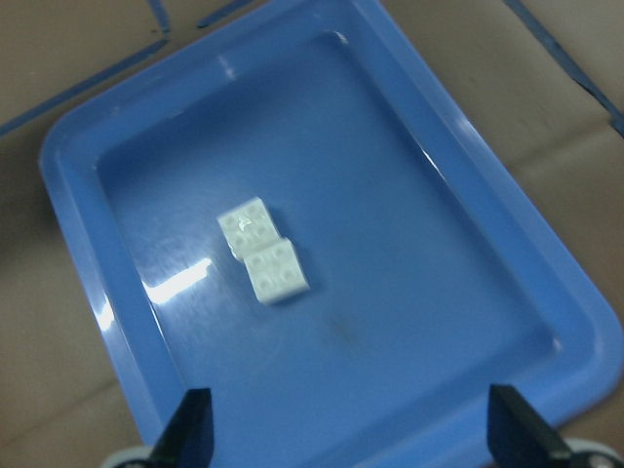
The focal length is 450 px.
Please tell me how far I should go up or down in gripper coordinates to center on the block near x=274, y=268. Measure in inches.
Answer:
1.0 inches up
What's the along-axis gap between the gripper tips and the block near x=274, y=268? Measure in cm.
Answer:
12.8 centimetres
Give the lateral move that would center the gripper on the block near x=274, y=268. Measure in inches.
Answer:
1.5 inches to the left
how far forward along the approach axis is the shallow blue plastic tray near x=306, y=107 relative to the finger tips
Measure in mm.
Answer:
191 millimetres
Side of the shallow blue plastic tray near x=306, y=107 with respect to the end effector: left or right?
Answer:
left
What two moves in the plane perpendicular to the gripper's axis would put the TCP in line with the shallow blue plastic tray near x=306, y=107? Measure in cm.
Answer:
1.8 centimetres to the left, then 13.6 centimetres up
